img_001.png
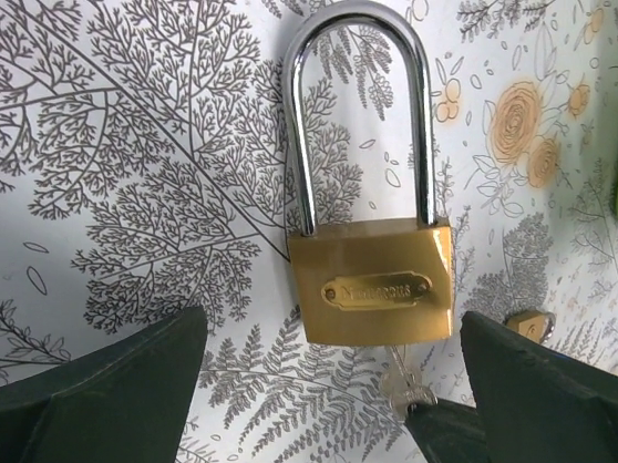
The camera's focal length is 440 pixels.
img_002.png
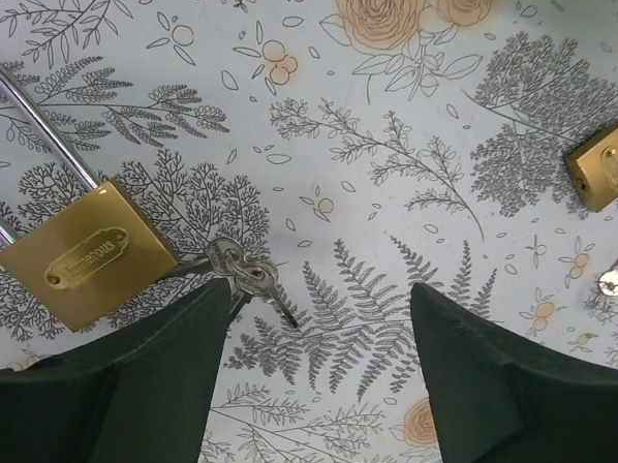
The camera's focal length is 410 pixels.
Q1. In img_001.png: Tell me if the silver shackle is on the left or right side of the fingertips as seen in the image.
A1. Right

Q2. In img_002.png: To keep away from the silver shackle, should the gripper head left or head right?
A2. Right

